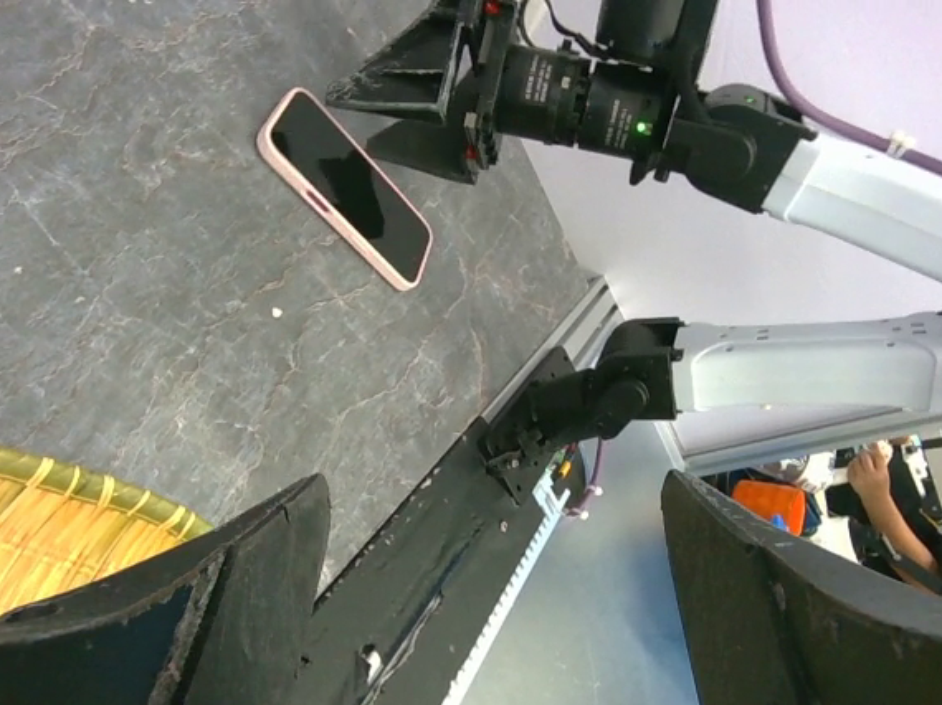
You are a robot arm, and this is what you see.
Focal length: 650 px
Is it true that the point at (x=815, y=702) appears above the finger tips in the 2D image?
No.
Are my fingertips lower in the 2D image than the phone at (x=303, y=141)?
Yes.
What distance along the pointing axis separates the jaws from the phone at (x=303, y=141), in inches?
13.6 in forward.
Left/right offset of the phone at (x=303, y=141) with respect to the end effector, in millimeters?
That's 136 mm to the left.
